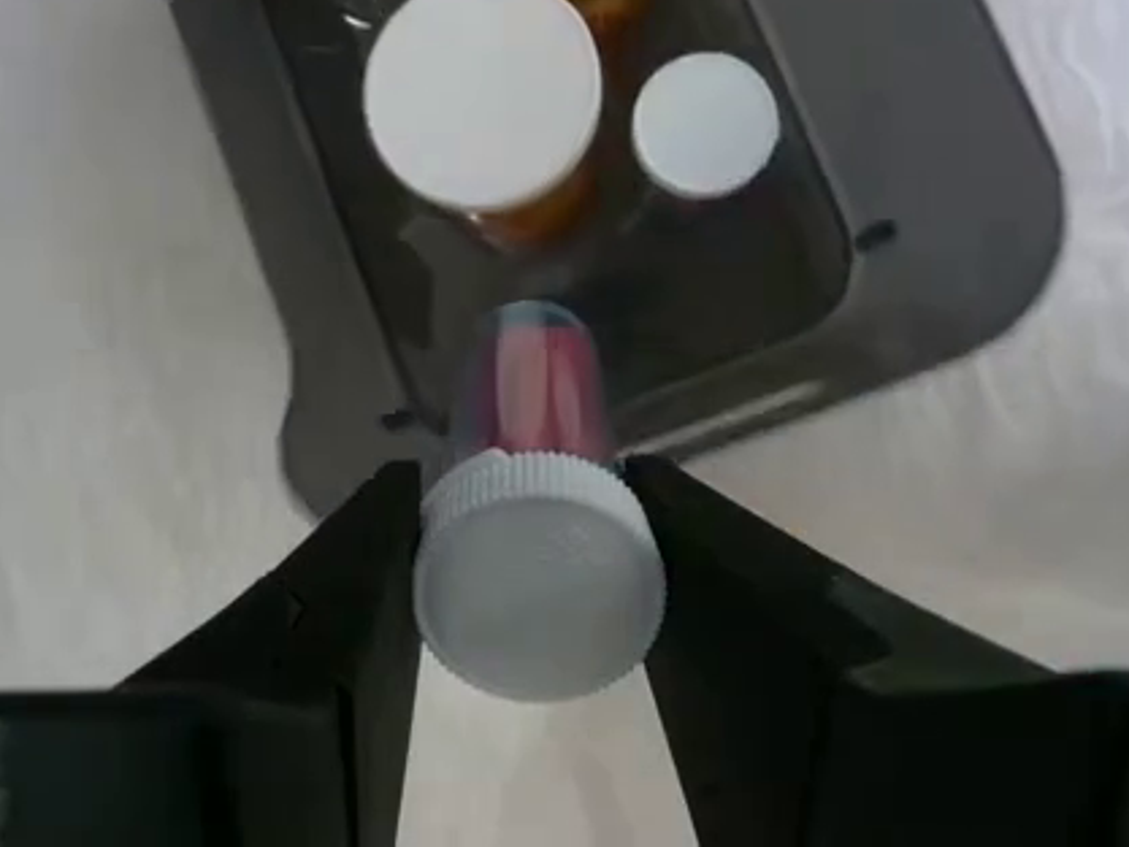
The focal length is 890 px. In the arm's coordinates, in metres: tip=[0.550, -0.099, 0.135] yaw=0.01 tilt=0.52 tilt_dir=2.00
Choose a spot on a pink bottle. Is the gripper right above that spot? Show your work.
Pink bottle: at (534, 558)
Spot straight below the gripper: (541, 506)
Gap right in the image: about 0.003 m
Gap up in the image: about -0.004 m
Image right, in the arm's axes = (cos(yaw), sin(yaw)) = (cos(0.01), sin(0.01)) = (1.000, 0.010)
Image up, in the arm's axes = (-sin(yaw), cos(yaw)) = (-0.010, 1.000)
Move = gap right * image right + gap up * image up = 0.003 * (1.000, 0.010) + (-0.004) * (-0.010, 1.000) = (0.003, -0.004) m
Target = tip + move = (0.550, -0.099) + (0.003, -0.004) = (0.553, -0.103) m
Distance to move = sqrt(0.003^2 + (-0.004)^2) = 0.005 m
Lined up (within 0.02 m)? 0.005 < 0.02, so yes
